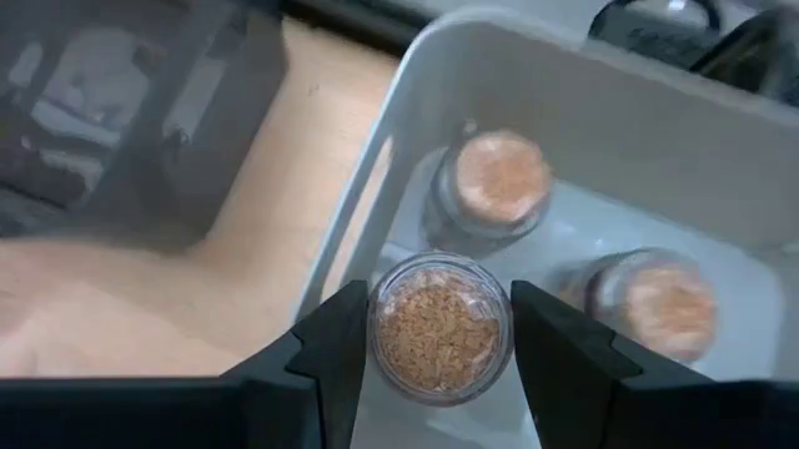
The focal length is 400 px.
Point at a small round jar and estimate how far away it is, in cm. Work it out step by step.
Location: (440, 327)
Edge pixels: (440, 252), (440, 405)
Apparent span = 405 - 252 = 153 px
Real span ~ 3.5 cm
Distance from the camera = focal length * real span / apparent span = 400 * 3.5 / 153 = 9.2 cm
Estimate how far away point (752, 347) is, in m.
0.166
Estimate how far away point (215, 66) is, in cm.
13.2
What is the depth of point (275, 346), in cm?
6.8
